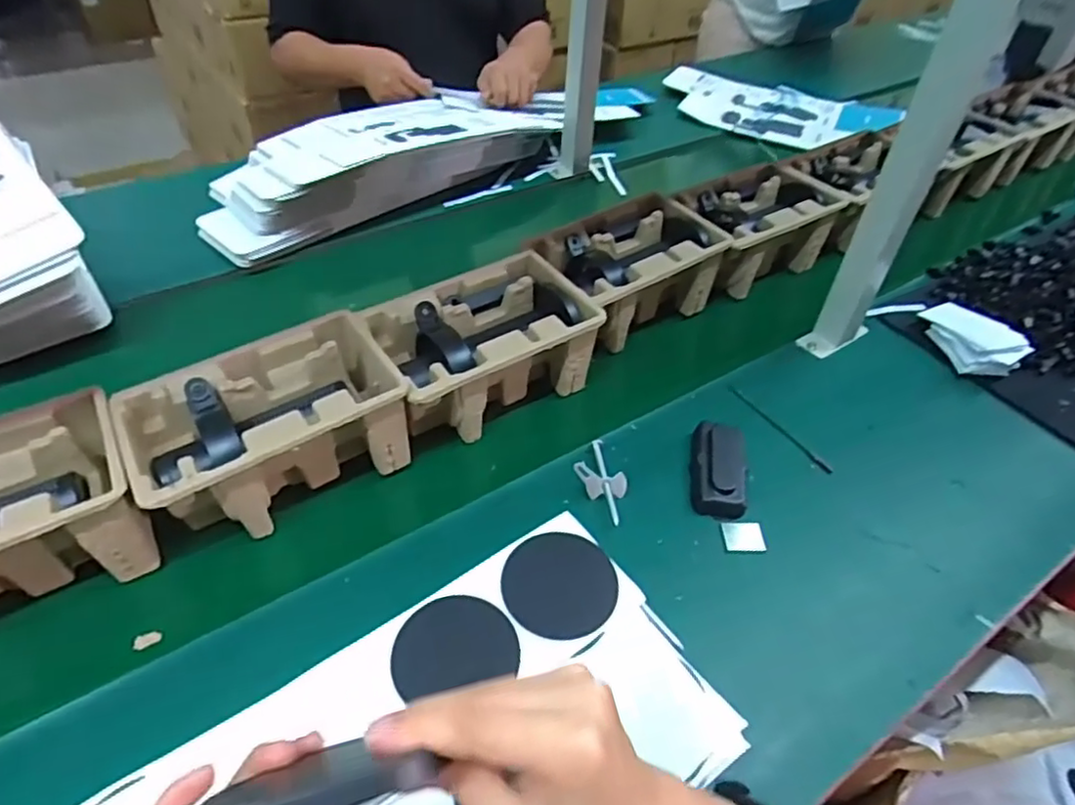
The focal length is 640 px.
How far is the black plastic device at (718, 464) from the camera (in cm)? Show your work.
Edges: (718, 423), (718, 518)
Actual span ≈ 9.4 cm
Span in pixels = 518 - 423 = 95 px
Depth = focal length × actual span / span in pixels = 640 × 9.4 / 95 = 63.3 cm
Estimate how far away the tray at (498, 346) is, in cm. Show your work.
Edges: (407, 395), (605, 312)
Actual span ≈ 22.9 cm
Span in pixels = √((605 - 407)² + (395 - 312)²) = 215 px
Depth = focal length × actual span / span in pixels = 640 × 22.9 / 215 = 68.2 cm
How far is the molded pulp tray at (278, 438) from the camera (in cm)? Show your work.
Edges: (130, 489), (408, 385)
Actual span ≈ 27.4 cm
Span in pixels = √((408 - 130)² + (489 - 385)²) = 297 px
Depth = focal length × actual span / span in pixels = 640 × 27.4 / 297 = 59.0 cm
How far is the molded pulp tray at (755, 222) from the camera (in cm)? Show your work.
Edges: (722, 260), (848, 202)
Actual span ≈ 19.3 cm
Span in pixels = √((848 - 722)² + (260 - 202)²) = 139 px
Depth = focal length × actual span / span in pixels = 640 × 19.3 / 139 = 88.9 cm
